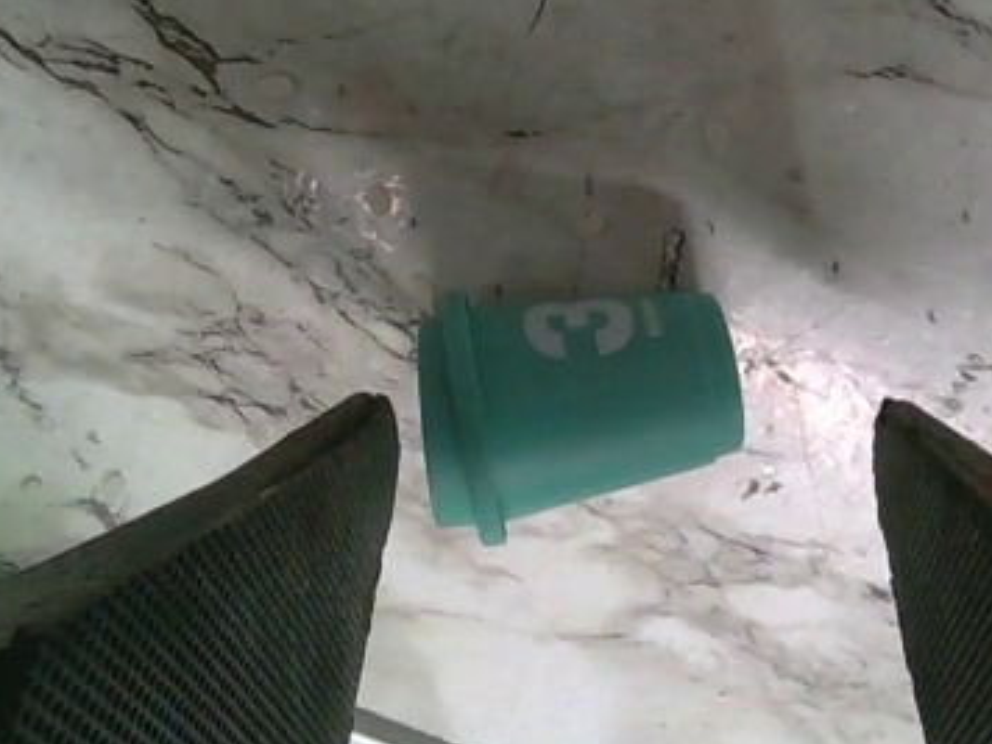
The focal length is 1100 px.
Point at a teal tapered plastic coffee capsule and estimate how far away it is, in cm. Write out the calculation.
Location: (553, 402)
Opposite edges: (424, 417), (742, 417)
Apparent span = 742 - 424 = 318 px
Physical span ~ 4.3 cm
Depth = focal length * physical span / apparent span = 1100 * 4.3 / 318 = 14.9 cm
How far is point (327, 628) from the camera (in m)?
0.117
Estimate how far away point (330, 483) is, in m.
0.118
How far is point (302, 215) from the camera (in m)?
0.163
